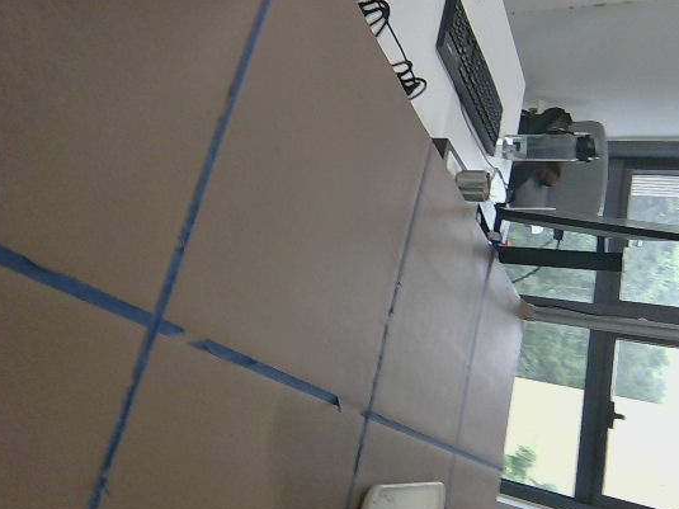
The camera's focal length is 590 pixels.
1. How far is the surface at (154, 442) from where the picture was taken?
~15.3 inches
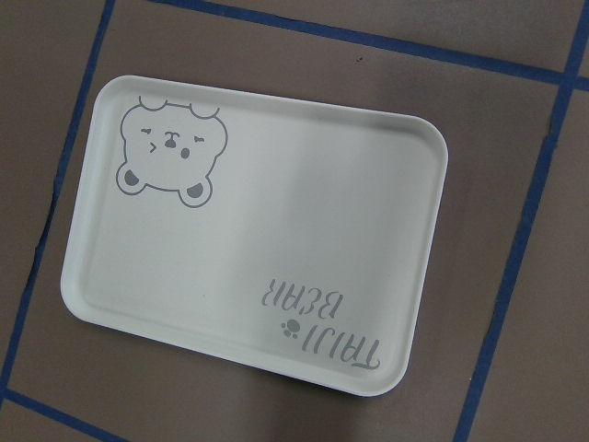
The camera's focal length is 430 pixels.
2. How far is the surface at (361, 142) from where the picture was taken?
~13.7 inches
